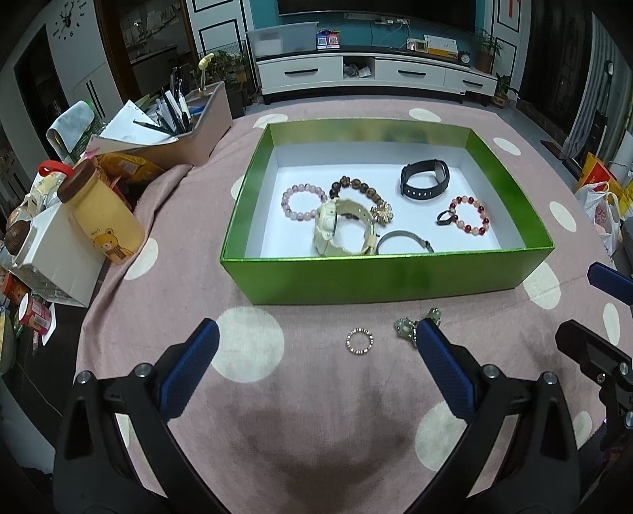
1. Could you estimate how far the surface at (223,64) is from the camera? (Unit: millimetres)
That's 1329 millimetres.
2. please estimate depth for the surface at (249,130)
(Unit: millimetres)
Around 419 millimetres.
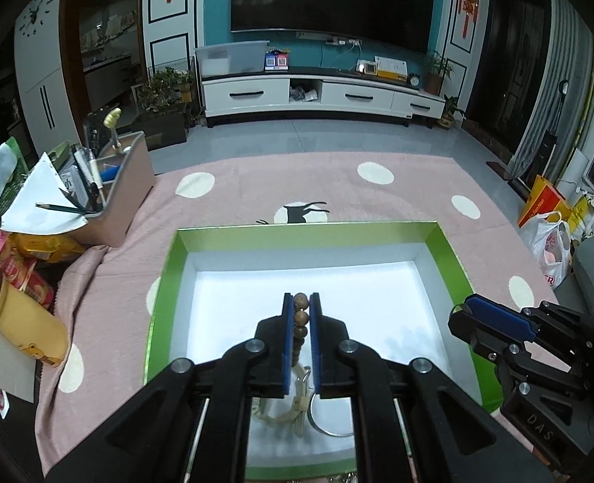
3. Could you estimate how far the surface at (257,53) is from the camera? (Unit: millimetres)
That's 1212 millimetres.
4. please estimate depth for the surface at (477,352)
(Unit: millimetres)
Around 96 millimetres.
